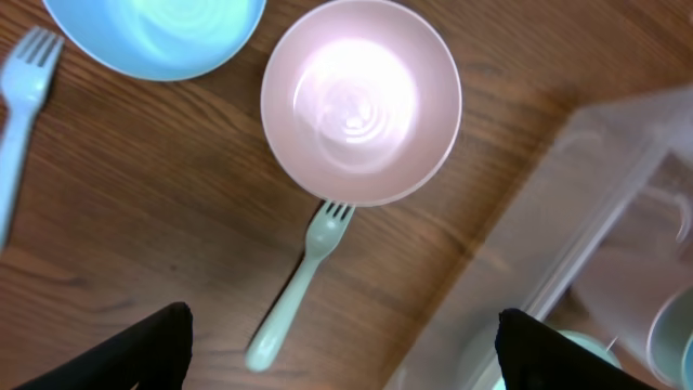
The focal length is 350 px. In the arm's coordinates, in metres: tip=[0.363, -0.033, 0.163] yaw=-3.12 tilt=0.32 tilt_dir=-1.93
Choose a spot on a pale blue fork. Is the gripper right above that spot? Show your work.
Pale blue fork: pixel (33, 59)
Spot straight below the gripper: (318, 204)
Gap right in the picture ≈ -0.181 m
Gap up in the picture ≈ 0.096 m
Picture right, in the arm's axes = (cos(yaw), sin(yaw)) = (cos(-3.12), sin(-3.12)) = (-1.000, -0.022)
Picture up, in the arm's axes = (-sin(yaw), cos(yaw)) = (0.022, -1.000)
Move = gap right * picture right + gap up * picture up = -0.181 * (-1.000, -0.022) + 0.096 * (0.022, -1.000) = (0.183, -0.092) m
Goal = tip + move = (0.363, -0.033) + (0.183, -0.092) = (0.546, -0.125) m
Distance to move = sqrt(0.183^2 + (-0.092)^2) = 0.205 m
Lined up (within 0.02 m)? 0.205 >= 0.02, so no
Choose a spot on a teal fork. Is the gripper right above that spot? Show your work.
Teal fork: pixel (330, 220)
Spot straight below the gripper: (318, 204)
Gap right in the picture ≈ 0.009 m
Gap up in the picture ≈ -0.011 m
Picture right, in the arm's axes = (cos(yaw), sin(yaw)) = (cos(-3.12), sin(-3.12)) = (-1.000, -0.022)
Picture up, in the arm's axes = (-sin(yaw), cos(yaw)) = (0.022, -1.000)
Move = gap right * picture right + gap up * picture up = 0.009 * (-1.000, -0.022) + (-0.011) * (0.022, -1.000) = (-0.009, 0.011) m
Goal = tip + move = (0.363, -0.033) + (-0.009, 0.011) = (0.354, -0.022) m
Distance to move = sqrt((-0.009)^2 + 0.011^2) = 0.014 m
Lined up (within 0.02 m)? 0.014 < 0.02, so yes
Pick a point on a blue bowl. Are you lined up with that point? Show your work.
Blue bowl: pixel (159, 39)
Spot straight below the gripper: (318, 204)
Gap right in the picture ≈ -0.105 m
Gap up in the picture ≈ 0.111 m
Picture right, in the arm's axes = (cos(yaw), sin(yaw)) = (cos(-3.12), sin(-3.12)) = (-1.000, -0.022)
Picture up, in the arm's axes = (-sin(yaw), cos(yaw)) = (0.022, -1.000)
Move = gap right * picture right + gap up * picture up = -0.105 * (-1.000, -0.022) + 0.111 * (0.022, -1.000) = (0.107, -0.109) m
Goal = tip + move = (0.363, -0.033) + (0.107, -0.109) = (0.470, -0.142) m
Distance to move = sqrt(0.107^2 + (-0.109)^2) = 0.153 m
Lined up (within 0.02 m)? 0.153 >= 0.02, so no
